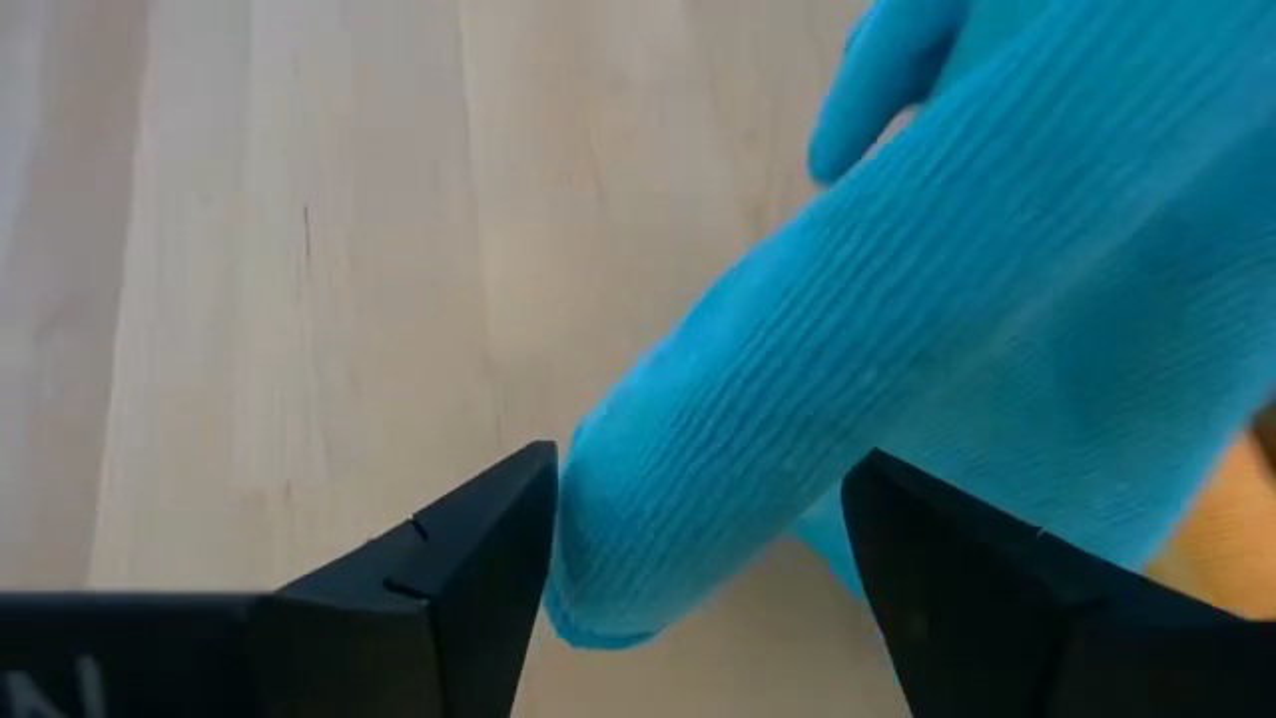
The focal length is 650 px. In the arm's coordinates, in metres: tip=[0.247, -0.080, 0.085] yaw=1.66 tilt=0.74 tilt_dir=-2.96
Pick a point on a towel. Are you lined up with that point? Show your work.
Towel: at (878, 379)
Spot straight below the gripper: (703, 478)
Offset right in the picture ≈ 0.021 m
Offset up in the picture ≈ 0.004 m
Picture right, in the arm's axes = (cos(yaw), sin(yaw)) = (cos(1.66), sin(1.66)) = (-0.089, 0.996)
Picture up, in the arm's axes = (-sin(yaw), cos(yaw)) = (-0.996, -0.089)
Move = offset right * picture right + offset up * picture up = 0.021 * (-0.089, 0.996) + 0.004 * (-0.996, -0.089) = (-0.006, 0.021) m
Target = tip + move = (0.247, -0.080) + (-0.006, 0.021) = (0.241, -0.059) m
Length of the move = sqrt((-0.006)^2 + 0.021^2) = 0.022 m
Lined up (within 0.02 m)? 0.022 >= 0.02, so no
